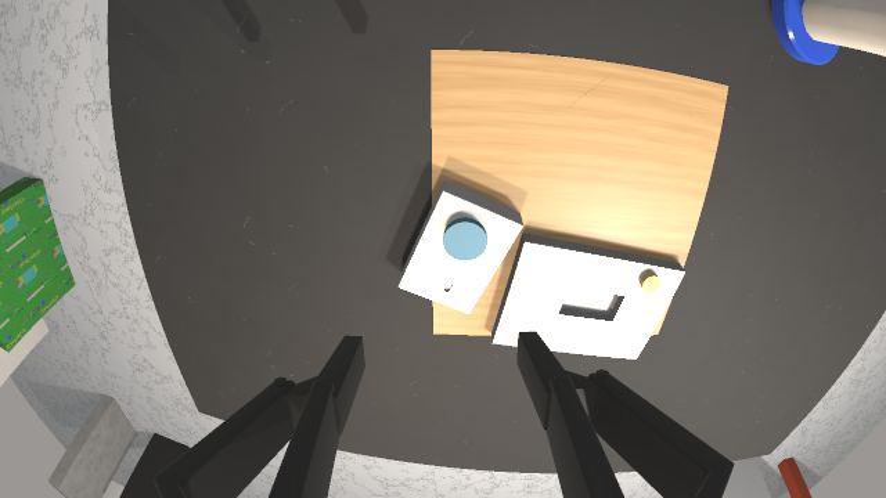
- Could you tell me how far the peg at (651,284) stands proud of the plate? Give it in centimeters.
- 0.7 centimetres
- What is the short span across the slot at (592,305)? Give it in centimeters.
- 3.3 centimetres
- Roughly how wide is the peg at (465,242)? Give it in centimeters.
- 3.6 centimetres
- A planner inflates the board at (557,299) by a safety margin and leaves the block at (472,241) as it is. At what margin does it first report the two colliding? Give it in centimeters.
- 1.1 centimetres
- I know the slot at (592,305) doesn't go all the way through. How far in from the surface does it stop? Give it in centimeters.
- 1.1 centimetres
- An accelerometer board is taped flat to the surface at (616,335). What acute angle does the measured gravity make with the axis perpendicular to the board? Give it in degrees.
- 0°
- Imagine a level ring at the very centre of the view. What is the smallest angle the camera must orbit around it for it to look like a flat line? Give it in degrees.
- 59°
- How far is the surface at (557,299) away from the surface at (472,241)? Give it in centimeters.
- 10.9 centimetres
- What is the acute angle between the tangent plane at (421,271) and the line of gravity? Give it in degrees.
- 90°
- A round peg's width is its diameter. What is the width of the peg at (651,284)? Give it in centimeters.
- 1.9 centimetres
